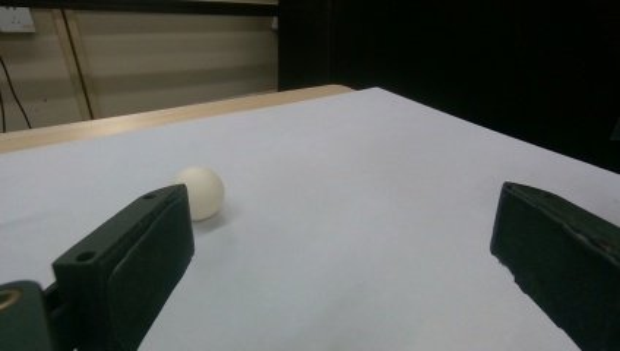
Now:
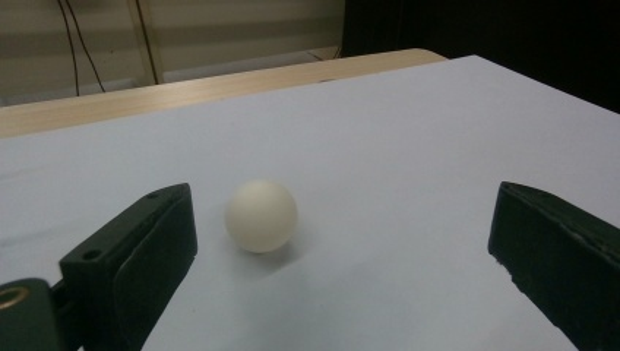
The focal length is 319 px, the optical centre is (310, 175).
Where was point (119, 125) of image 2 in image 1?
[69, 146]
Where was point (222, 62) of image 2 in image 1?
[164, 107]
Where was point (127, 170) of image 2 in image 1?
[81, 178]
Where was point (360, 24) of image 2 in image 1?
[293, 68]
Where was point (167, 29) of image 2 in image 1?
[106, 78]
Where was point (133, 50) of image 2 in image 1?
[70, 98]
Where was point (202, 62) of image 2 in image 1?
[143, 107]
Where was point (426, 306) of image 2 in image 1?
[320, 247]
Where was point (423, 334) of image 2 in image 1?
[316, 262]
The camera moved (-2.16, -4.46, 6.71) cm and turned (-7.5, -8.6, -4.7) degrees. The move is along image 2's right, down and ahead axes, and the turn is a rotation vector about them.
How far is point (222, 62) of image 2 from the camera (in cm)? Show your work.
Same point in image 1: (164, 107)
Lens distortion: small
Corrected for the turn = (164, 107) rotated by (7.5, 8.6, 4.7) degrees = (222, 57)
Shift in y = 57 - 62 = -5 px, too small to triangulate
Depth: about 144.1 cm
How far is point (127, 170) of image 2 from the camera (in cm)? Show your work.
Same point in image 1: (81, 178)
Lens distortion: small
Corrected for the turn = (81, 178) rotated by (7.5, 8.6, 4.7) degrees = (147, 122)
Shift in y = 122 - 170 = -48 px
Pixels from centre = 122 - 175 = -53 px
Depth = (focal length * move down - pixels from centre * move ahead) / shift = (319 * (-4.46) - (-53) * 6.71) / (-48) = (-1422.74 - (-355.63)) / (-48) = -1067.11 / (-48) = 22.2 cm
